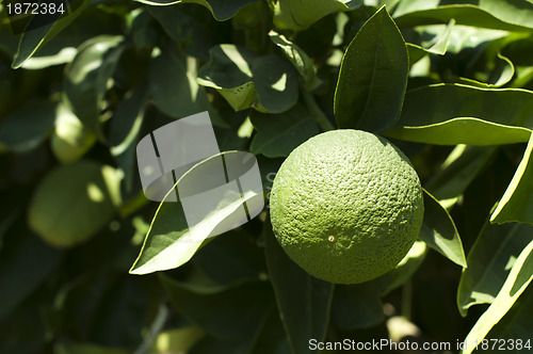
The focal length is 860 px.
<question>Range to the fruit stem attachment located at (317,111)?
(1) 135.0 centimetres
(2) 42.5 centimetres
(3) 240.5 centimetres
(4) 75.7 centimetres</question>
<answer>2</answer>
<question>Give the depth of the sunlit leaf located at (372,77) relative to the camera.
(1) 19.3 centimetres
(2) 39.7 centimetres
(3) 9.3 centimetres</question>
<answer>2</answer>
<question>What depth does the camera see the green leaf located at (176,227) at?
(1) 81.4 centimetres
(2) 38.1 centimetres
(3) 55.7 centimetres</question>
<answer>2</answer>
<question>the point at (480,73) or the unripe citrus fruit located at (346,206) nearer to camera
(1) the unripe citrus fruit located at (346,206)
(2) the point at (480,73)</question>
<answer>1</answer>
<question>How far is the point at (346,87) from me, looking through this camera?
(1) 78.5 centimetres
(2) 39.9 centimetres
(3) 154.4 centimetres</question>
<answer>2</answer>
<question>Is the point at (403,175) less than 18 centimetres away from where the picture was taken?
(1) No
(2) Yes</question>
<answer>1</answer>
